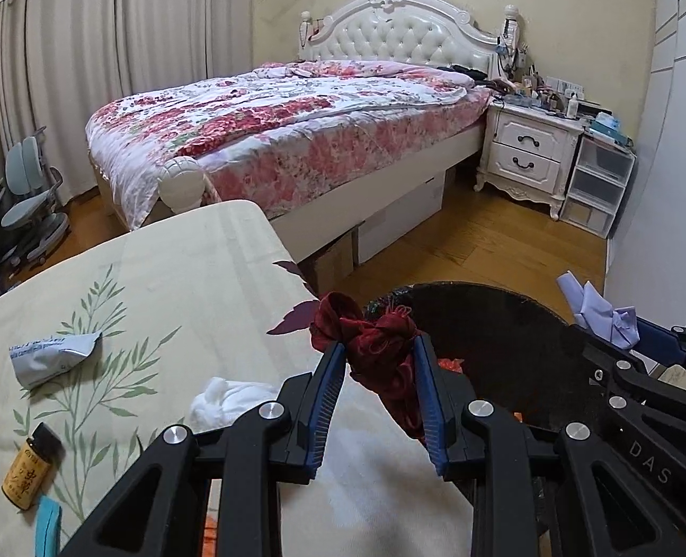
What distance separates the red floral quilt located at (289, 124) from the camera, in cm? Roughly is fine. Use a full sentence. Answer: Measured from the camera, the red floral quilt located at (289, 124) is 73 centimetres away.
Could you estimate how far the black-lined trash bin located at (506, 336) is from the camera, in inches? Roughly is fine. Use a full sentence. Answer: In camera coordinates, the black-lined trash bin located at (506, 336) has a depth of 13 inches.
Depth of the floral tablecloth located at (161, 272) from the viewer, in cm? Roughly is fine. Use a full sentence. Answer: The distance between the lens and the floral tablecloth located at (161, 272) is 27 centimetres.
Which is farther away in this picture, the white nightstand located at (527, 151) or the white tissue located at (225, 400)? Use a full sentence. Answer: Between the white tissue located at (225, 400) and the white nightstand located at (527, 151), the one that lies farther from the camera is the white nightstand.
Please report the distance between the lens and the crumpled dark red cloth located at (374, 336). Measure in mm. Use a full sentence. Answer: The crumpled dark red cloth located at (374, 336) has a depth from the camera of 115 millimetres.
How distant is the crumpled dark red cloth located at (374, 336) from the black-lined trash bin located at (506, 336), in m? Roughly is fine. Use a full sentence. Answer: The black-lined trash bin located at (506, 336) and the crumpled dark red cloth located at (374, 336) are 0.28 metres apart.
